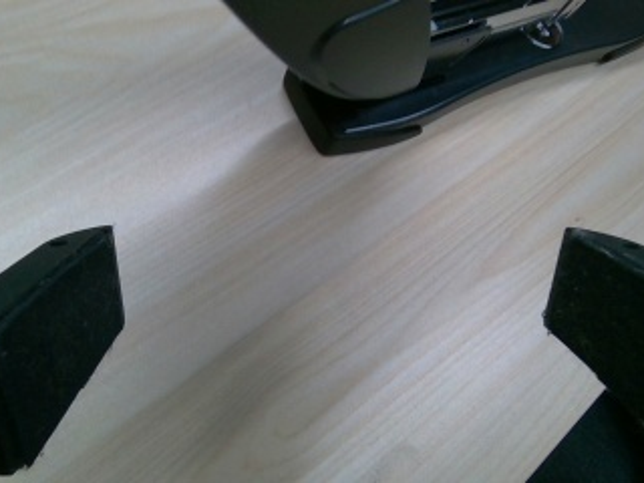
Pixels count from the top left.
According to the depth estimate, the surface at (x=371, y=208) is 19.0 centimetres from the camera.
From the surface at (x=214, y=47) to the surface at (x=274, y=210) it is 8.6 centimetres.
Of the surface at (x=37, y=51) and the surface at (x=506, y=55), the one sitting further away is the surface at (x=506, y=55).
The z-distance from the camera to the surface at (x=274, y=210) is 17.9 centimetres.
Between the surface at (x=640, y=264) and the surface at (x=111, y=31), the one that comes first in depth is the surface at (x=640, y=264).
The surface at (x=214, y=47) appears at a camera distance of 20.0 centimetres.
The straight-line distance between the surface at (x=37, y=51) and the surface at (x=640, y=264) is 22.0 centimetres.
